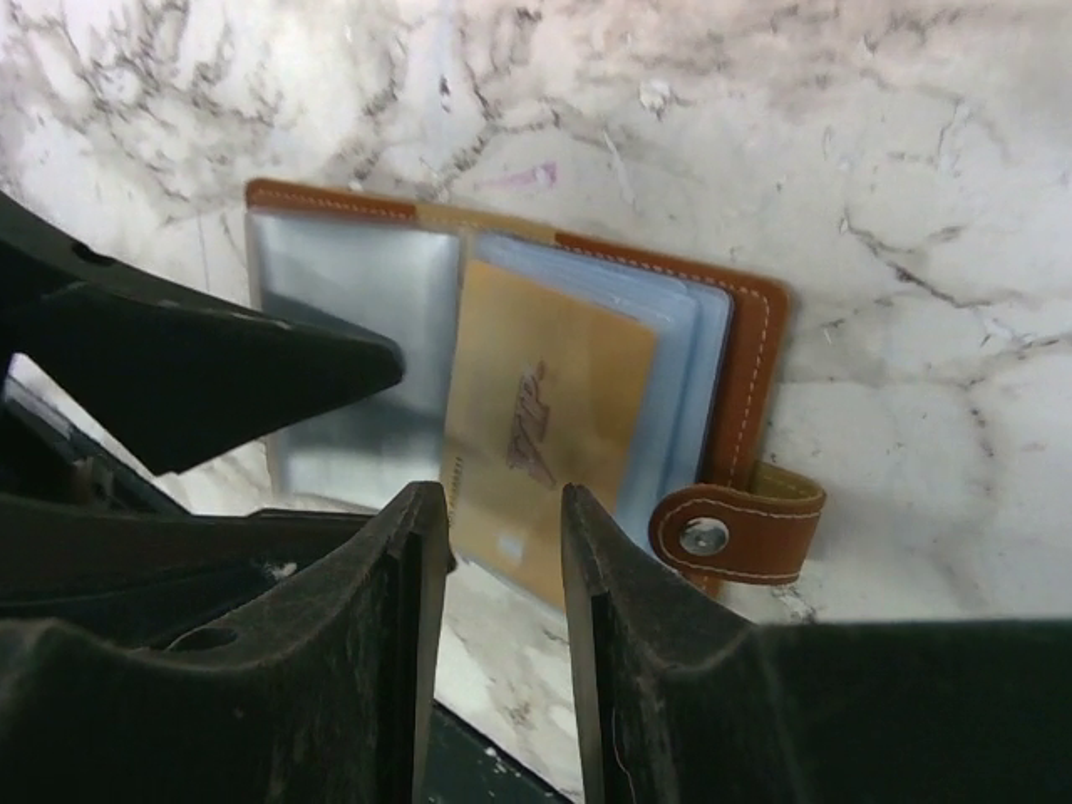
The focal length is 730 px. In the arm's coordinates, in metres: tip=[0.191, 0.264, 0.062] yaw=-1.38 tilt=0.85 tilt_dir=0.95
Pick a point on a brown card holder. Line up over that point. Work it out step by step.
Brown card holder: at (737, 523)
Going straight down, the gripper lands at: (610, 442)
Gap right in the image ≈ 0.038 m
Gap up in the image ≈ -0.007 m
Image right, in the arm's axes = (cos(yaw), sin(yaw)) = (cos(-1.38), sin(-1.38)) = (0.190, -0.982)
Image up, in the arm's axes = (-sin(yaw), cos(yaw)) = (0.982, 0.190)
Move = gap right × image right + gap up × image up = 0.038 × (0.190, -0.982) + (-0.007) × (0.982, 0.190) = (0.000, -0.039) m
Target = tip + move = (0.191, 0.264) + (0.000, -0.039) = (0.191, 0.225) m
Distance to move = √(0.000² + (-0.039)²) = 0.039 m
Lined up already (within 0.02 m)? 0.039 ≥ 0.02, so no
